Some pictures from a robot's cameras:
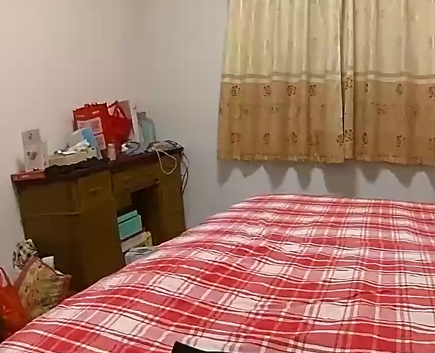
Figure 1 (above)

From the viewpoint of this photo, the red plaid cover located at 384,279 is 2.4 feet away.
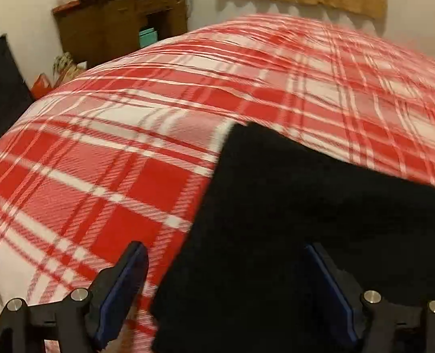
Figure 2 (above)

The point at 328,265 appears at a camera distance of 0.3 feet.
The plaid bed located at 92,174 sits 0.5 feet from the camera.
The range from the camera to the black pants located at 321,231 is 0.4 feet.
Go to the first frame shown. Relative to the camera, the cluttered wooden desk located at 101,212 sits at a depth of 6.9 feet.
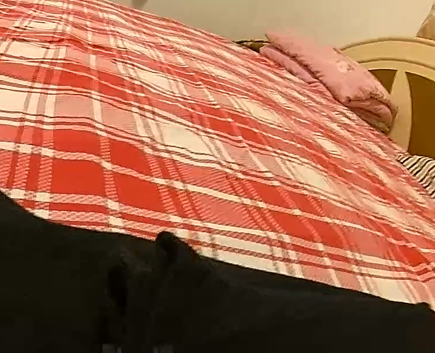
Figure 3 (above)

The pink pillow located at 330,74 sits 4.4 feet from the camera.
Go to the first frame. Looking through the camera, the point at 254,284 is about 2.5 feet away.
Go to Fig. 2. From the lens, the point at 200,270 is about 0.3 feet away.
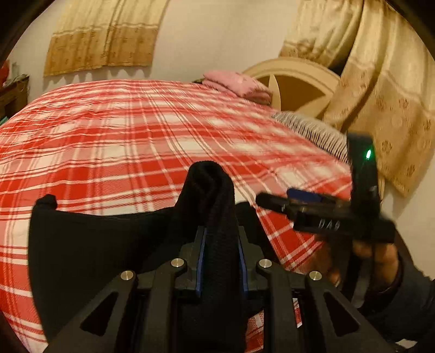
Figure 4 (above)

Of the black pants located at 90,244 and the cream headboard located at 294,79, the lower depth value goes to the black pants.
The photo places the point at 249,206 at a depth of 0.8 feet.
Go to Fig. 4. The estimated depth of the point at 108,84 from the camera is 2.5 feet.
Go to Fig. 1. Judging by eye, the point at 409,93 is 7.0 feet from the camera.
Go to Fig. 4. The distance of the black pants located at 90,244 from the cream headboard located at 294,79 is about 5.1 feet.
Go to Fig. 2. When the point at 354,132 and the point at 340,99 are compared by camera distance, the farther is the point at 340,99.
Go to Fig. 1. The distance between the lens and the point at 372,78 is 7.4 feet.
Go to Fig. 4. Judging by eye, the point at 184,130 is 1.4 feet from the camera.
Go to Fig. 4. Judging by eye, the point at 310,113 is 3.4 feet from the camera.
